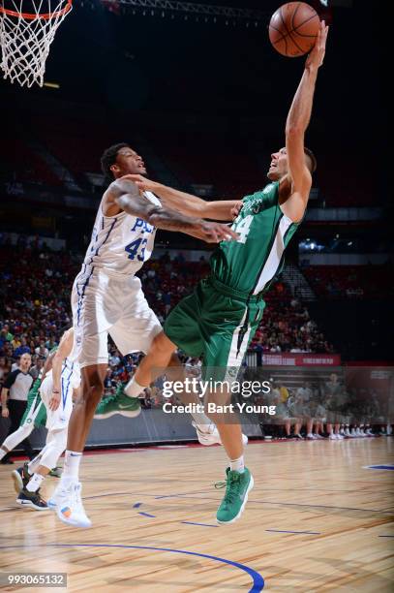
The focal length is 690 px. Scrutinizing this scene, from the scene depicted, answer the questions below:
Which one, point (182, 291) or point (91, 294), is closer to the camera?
point (91, 294)

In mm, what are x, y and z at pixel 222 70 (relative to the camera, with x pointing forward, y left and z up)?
(24844, -906, 8139)

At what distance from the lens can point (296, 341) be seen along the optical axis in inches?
793

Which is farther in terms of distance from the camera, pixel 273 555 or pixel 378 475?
pixel 378 475

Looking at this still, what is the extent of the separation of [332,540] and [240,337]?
5.35ft

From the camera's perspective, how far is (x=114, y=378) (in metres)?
13.8

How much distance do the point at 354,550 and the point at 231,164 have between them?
22853mm

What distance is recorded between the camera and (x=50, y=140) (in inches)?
950

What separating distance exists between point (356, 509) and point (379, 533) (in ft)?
3.88

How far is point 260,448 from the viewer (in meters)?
12.8

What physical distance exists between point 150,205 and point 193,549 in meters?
2.16

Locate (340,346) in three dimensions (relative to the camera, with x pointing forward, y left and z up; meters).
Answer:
(22.06, -4.58, -1.59)

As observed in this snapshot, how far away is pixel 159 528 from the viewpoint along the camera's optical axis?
5.10m

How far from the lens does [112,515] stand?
567 cm

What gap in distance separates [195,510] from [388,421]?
1309 centimetres

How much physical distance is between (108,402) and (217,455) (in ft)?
23.2

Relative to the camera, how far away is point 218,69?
24.8 m

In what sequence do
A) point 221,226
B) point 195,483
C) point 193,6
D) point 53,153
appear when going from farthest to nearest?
point 53,153 → point 193,6 → point 195,483 → point 221,226

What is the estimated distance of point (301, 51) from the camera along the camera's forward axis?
417 cm

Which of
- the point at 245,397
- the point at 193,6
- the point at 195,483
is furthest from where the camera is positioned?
the point at 193,6

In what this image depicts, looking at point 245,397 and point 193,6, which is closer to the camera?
point 245,397

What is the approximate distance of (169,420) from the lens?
13.3 metres

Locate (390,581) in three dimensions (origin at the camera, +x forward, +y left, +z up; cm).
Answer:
(355, -100, -147)
